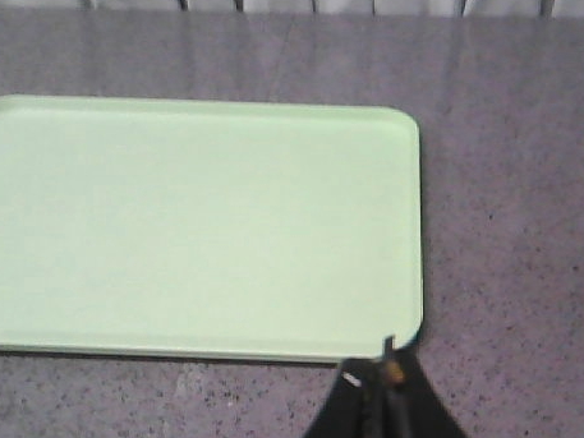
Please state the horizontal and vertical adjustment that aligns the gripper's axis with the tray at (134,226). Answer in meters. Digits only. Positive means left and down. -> 0.164, 0.077
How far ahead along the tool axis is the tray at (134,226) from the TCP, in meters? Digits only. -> 0.304
